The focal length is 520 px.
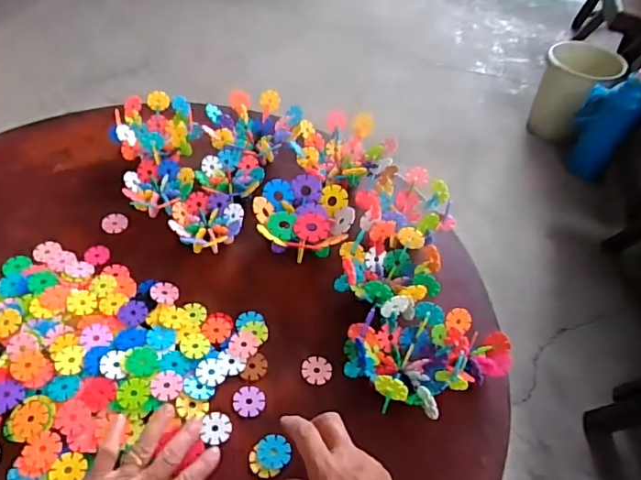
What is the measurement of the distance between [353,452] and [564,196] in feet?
4.00

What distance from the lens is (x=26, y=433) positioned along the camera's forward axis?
47.1cm

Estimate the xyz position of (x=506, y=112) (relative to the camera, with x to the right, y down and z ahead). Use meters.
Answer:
(0.579, -0.399, 1.655)

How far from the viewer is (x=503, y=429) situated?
1.723 ft

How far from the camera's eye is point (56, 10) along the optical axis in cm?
185.7

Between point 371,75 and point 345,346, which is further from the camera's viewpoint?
point 371,75

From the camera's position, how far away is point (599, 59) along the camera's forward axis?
1.43 m

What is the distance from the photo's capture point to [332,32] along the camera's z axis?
2034mm

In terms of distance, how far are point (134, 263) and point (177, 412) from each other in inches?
8.16

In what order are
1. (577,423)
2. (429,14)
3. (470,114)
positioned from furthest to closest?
1. (429,14)
2. (470,114)
3. (577,423)

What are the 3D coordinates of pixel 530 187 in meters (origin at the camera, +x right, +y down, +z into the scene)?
(0.605, -0.152, 1.537)

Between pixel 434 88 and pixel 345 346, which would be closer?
pixel 345 346

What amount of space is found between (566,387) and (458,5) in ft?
5.18

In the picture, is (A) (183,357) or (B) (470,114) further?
(B) (470,114)

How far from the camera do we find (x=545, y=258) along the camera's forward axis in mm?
1249

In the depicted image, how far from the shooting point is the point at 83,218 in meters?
0.66

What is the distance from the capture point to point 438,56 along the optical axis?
1914 millimetres

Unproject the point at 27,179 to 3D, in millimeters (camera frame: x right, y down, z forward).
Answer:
(-399, -83, 693)

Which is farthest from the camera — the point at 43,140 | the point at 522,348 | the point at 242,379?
the point at 522,348

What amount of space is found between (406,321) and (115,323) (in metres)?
0.32

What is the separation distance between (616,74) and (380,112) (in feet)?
2.19

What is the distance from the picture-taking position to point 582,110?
1449 millimetres

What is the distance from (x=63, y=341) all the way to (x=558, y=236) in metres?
1.26
